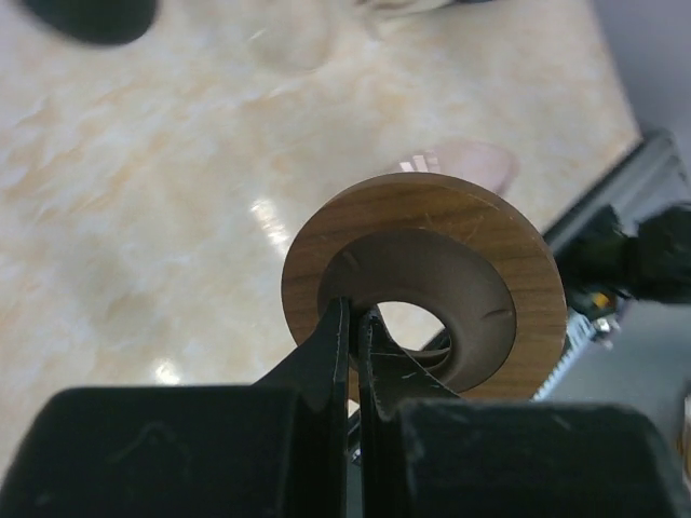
the spot at pixel 545,369 or the spot at pixel 57,272 nearer to camera -> The spot at pixel 545,369 is closer.
How far back from the lens is the spot at pixel 201,313? [millimeters] -> That's 303 millimeters.
Does the spot at pixel 402,109 fall at a range of less than 600 millimeters from the camera? -> Yes.
Estimate depth: the spot at pixel 212,125. [millimeters] -> Roughly 314 millimeters.
